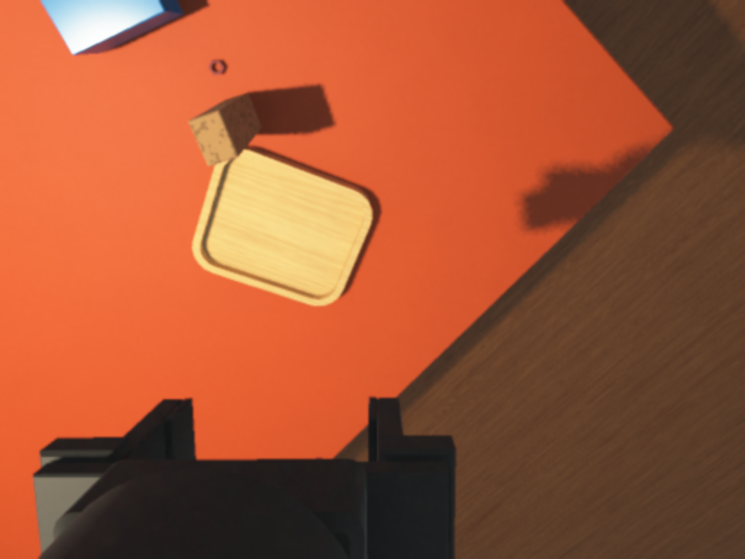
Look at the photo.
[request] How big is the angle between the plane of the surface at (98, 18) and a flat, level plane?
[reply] 0 deg
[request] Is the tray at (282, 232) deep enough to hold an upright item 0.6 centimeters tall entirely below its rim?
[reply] yep
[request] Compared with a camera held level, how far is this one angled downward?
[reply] 65 deg
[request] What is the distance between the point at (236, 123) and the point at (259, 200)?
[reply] 10.0 centimeters
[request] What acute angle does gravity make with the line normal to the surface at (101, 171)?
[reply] 0 deg
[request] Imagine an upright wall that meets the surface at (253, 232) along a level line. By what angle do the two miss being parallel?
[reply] 90 deg
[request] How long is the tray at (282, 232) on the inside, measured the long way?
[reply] 11.4 centimeters
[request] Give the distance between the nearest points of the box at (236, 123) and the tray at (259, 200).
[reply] 0.8 centimeters
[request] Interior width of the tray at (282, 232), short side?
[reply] 9.4 centimeters
